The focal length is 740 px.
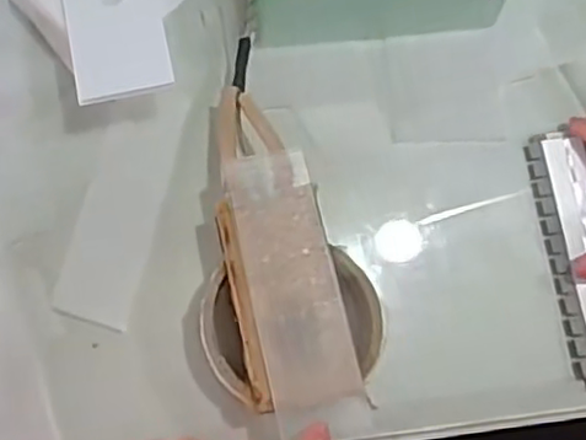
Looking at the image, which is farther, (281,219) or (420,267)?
(420,267)

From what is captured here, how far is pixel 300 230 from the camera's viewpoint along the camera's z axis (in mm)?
377

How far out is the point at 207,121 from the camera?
1.382 ft

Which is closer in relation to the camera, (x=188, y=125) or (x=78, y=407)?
(x=78, y=407)

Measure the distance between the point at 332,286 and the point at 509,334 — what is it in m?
0.11

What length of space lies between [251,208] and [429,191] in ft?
0.36

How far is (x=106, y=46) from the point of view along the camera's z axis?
386mm

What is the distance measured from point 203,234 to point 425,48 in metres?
0.17

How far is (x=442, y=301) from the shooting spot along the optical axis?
0.42 metres

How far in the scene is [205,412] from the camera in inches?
15.39

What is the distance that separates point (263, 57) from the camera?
1.368 feet

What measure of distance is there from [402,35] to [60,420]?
0.29 meters

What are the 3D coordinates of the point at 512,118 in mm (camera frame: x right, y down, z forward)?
(124, -60, 447)

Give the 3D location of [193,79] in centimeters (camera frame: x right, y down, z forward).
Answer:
(-5.9, -8.3, 42.8)

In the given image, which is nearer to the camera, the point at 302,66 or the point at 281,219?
the point at 281,219

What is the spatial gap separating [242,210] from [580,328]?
186 mm

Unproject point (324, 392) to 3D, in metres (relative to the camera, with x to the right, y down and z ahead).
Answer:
(0.013, 0.080, 0.365)

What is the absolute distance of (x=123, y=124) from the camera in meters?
0.42

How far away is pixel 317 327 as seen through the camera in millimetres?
370

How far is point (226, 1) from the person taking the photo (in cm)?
43.9

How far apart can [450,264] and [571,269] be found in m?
0.06
